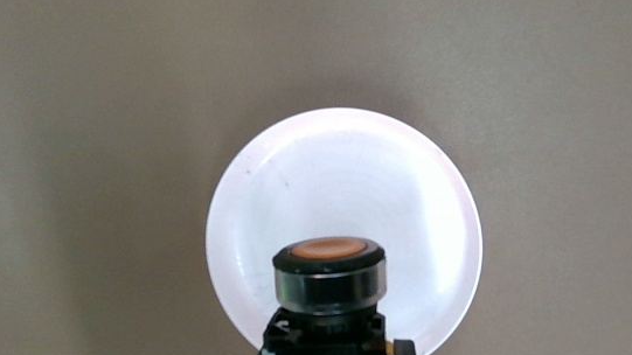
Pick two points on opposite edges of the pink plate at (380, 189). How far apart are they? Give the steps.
Physical span ≈ 18.6 cm
Edge pixels: (207, 221), (481, 240)
Span in the image = √((481 - 207)² + (240 - 221)²) = 275 px
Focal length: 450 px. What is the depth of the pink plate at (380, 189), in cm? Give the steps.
Distance from the camera = focal length × physical span / span in the image = 450 × 18.6 / 275 = 30.4 cm
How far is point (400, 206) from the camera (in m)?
0.30
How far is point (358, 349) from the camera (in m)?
0.14
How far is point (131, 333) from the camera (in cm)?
33.7
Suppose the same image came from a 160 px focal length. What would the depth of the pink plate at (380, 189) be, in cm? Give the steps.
Distance from the camera = focal length × physical span / span in the image = 160 × 18.6 / 275 = 10.8 cm
